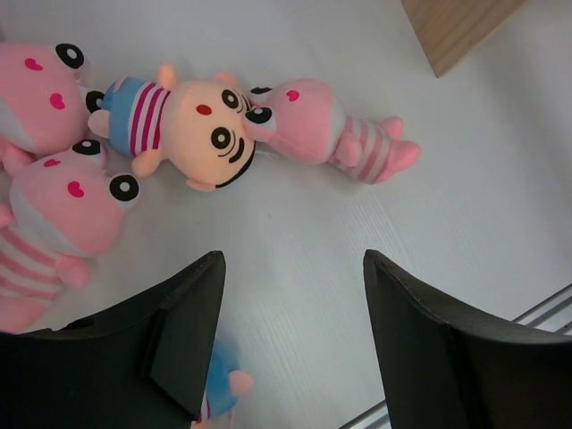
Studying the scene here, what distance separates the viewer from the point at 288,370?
16.66 inches

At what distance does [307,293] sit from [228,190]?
16.3 cm

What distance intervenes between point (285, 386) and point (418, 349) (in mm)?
381

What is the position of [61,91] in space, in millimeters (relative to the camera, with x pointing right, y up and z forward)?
(-238, 128, 358)

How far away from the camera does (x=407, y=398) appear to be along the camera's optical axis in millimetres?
92

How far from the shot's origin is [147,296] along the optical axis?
9.5cm

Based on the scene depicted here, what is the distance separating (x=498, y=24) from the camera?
0.392m

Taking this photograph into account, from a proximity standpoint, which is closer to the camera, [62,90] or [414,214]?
[62,90]

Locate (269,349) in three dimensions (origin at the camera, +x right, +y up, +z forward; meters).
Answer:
(-0.026, -0.163, 0.423)

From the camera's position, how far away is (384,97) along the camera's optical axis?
488 mm

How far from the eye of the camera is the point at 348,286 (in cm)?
44.7

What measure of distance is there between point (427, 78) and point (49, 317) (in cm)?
57.8

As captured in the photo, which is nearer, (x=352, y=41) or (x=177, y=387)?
(x=177, y=387)

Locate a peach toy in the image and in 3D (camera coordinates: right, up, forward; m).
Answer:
(192, 125), at (-0.098, 0.090, 0.350)

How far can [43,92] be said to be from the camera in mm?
349

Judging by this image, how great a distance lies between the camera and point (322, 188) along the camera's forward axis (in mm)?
457

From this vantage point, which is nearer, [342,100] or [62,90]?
[62,90]

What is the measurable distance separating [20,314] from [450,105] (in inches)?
22.85

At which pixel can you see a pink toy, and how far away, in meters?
(331,130), 0.368 meters
